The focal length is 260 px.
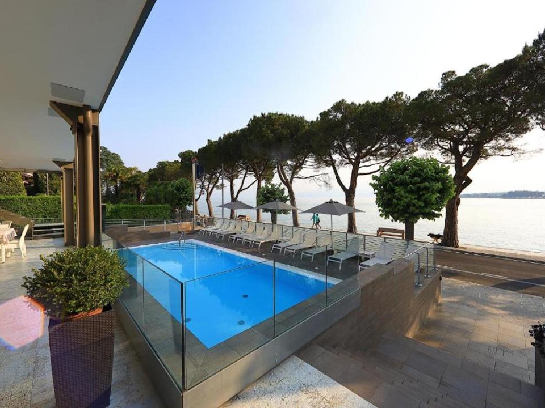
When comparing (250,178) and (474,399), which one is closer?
(474,399)

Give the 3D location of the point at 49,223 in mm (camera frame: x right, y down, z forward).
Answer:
(-10527, 919, 12539)

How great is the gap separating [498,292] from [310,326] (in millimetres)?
7463

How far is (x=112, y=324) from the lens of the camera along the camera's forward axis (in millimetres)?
2126

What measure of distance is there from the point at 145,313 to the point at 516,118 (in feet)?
50.2

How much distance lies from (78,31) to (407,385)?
5054 millimetres

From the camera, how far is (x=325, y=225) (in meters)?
32.7

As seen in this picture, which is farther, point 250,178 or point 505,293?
point 250,178

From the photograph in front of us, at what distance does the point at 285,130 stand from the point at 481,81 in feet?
33.2

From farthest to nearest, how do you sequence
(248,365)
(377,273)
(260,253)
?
1. (260,253)
2. (377,273)
3. (248,365)

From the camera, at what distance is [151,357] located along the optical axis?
2.46 m

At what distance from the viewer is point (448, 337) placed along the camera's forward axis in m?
5.47

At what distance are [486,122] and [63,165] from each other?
1787cm

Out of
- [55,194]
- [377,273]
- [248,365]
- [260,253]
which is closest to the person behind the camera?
[248,365]

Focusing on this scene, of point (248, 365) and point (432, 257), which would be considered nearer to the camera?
point (248, 365)

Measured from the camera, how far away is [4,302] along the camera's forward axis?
4164 millimetres

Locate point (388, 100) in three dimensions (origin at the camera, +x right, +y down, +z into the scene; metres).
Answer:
(6.03, -5.41, 13.61)

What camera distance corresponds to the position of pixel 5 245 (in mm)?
6767

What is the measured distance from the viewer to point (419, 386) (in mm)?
2907

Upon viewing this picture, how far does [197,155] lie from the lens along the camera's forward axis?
2426cm

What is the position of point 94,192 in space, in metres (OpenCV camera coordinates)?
(-3.43, -0.21, 5.11)

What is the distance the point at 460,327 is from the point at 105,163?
51970 mm

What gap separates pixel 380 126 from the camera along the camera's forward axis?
44.2 feet
